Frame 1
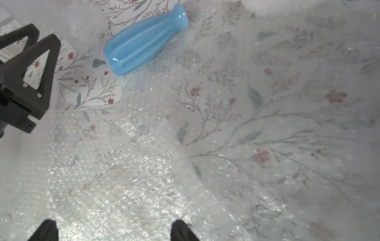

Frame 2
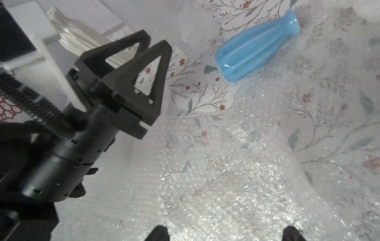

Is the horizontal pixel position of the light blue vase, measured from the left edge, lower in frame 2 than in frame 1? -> no
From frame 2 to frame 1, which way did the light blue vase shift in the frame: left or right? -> left
